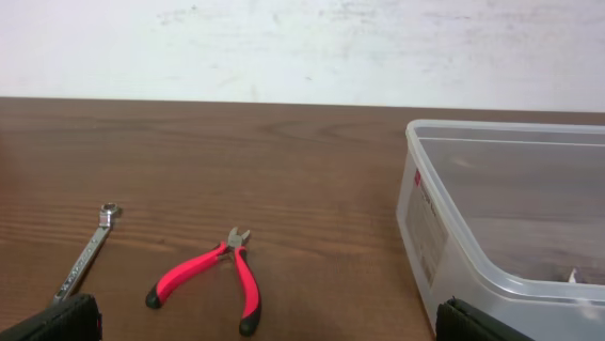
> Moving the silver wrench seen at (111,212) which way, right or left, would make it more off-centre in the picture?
left
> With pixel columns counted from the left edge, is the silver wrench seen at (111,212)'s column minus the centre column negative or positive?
negative
